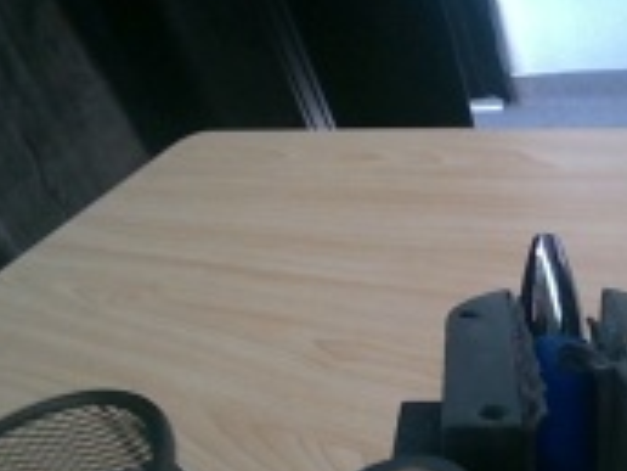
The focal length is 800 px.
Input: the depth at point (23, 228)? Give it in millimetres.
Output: 1372 mm.
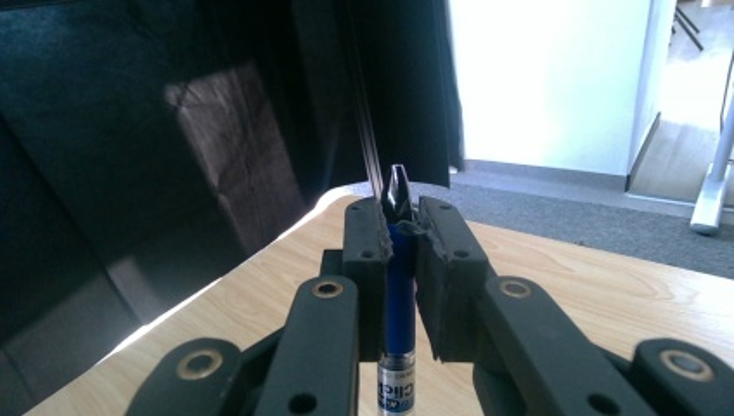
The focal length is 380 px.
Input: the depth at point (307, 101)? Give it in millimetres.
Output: 1411 mm.
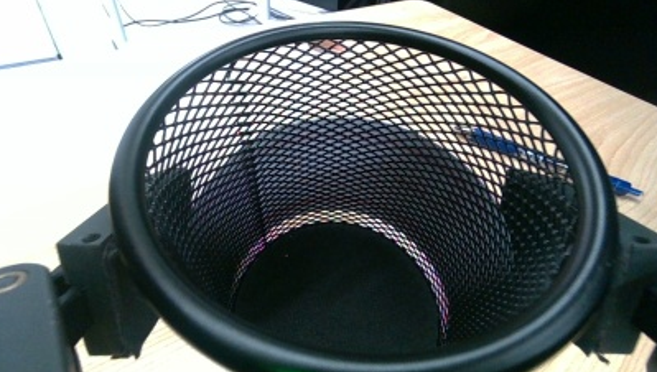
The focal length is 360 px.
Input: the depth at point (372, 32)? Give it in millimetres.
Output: 114 mm.
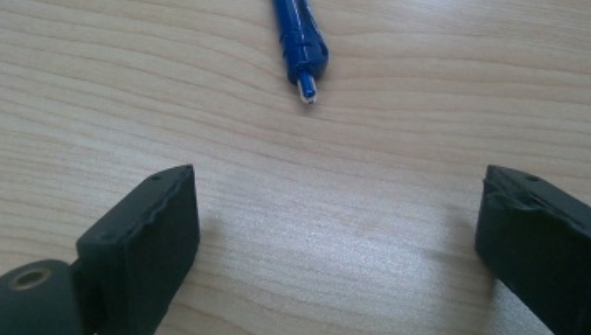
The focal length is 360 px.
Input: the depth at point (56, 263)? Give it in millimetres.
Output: 62 mm.
